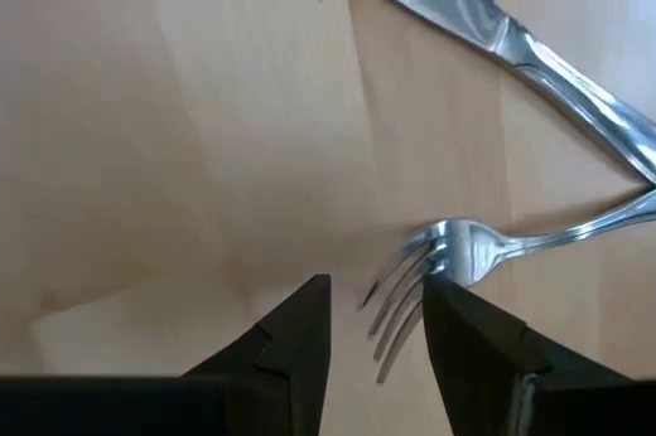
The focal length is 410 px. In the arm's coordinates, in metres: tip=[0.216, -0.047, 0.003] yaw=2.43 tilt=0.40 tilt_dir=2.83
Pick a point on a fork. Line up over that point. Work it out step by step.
Fork: pixel (493, 246)
Spot straight below the gripper: (360, 279)
Offset right in the image ≈ 0.051 m
Offset up in the image ≈ 0.005 m
Image right, in the arm's axes = (cos(yaw), sin(yaw)) = (cos(2.43), sin(2.43)) = (-0.757, 0.653)
Image up, in the arm's axes = (-sin(yaw), cos(yaw)) = (-0.653, -0.757)
Move = offset right × image right + offset up × image up = 0.051 × (-0.757, 0.653) + 0.005 × (-0.653, -0.757) = (-0.042, 0.030) m
Target = tip + move = (0.216, -0.047) + (-0.042, 0.030) = (0.174, -0.017) m
Length of the move = √((-0.042)² + 0.030²) = 0.052 m
Lined up before the move (within 0.02 m)? 0.052 ≥ 0.02, so no
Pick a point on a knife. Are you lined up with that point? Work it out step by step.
Knife: pixel (545, 76)
Spot straight below the gripper: (360, 279)
Offset right in the image ≈ 0.065 m
Offset up in the image ≈ 0.061 m
Image right, in the arm's axes = (cos(yaw), sin(yaw)) = (cos(2.43), sin(2.43)) = (-0.757, 0.653)
Image up, in the arm's axes = (-sin(yaw), cos(yaw)) = (-0.653, -0.757)
Move = offset right × image right + offset up × image up = 0.065 × (-0.757, 0.653) + 0.061 × (-0.653, -0.757) = (-0.089, -0.004) m
Target = tip + move = (0.216, -0.047) + (-0.089, -0.004) = (0.127, -0.051) m
Length of the move = √((-0.089)² + (-0.004)²) = 0.089 m
Lined up (within 0.02 m)? 0.089 ≥ 0.02, so no
